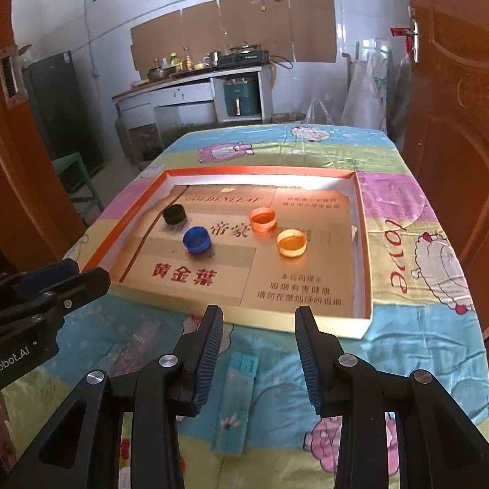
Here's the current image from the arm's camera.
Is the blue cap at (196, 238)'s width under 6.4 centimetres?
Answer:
Yes.
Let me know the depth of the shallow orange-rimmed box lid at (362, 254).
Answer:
23.1 centimetres.
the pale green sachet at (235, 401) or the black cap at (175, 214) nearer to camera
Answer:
The pale green sachet.
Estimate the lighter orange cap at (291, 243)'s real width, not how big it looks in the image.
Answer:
3.1 centimetres.
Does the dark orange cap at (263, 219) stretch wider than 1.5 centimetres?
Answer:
Yes.
